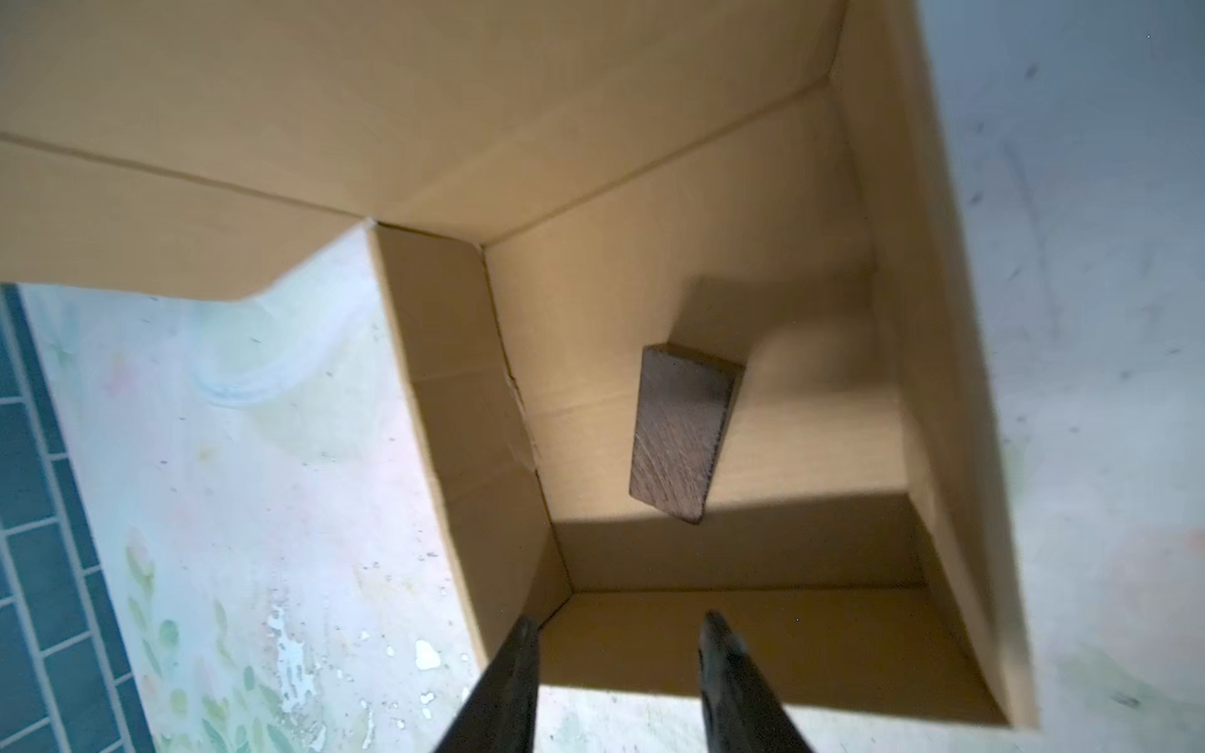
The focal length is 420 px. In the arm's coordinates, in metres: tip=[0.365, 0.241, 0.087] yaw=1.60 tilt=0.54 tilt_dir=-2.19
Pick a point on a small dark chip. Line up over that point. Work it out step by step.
Small dark chip: pixel (685, 431)
Where the gripper would land: (693, 507)
Error right in the picture ≈ -0.003 m
Error up in the picture ≈ 0.028 m
Picture right, in the arm's axes = (cos(yaw), sin(yaw)) = (cos(1.60), sin(1.60)) = (-0.029, 1.000)
Picture up, in the arm's axes = (-sin(yaw), cos(yaw)) = (-1.000, -0.029)
Move = error right × picture right + error up × picture up = -0.003 × (-0.029, 1.000) + 0.028 × (-1.000, -0.029) = (-0.028, -0.004) m
New position = tip + move = (0.365, 0.241) + (-0.028, -0.004) = (0.337, 0.237) m
Distance to move = √((-0.028)² + (-0.004)²) = 0.028 m
Lined up before the move (within 0.02 m)? 0.028 ≥ 0.02, so no
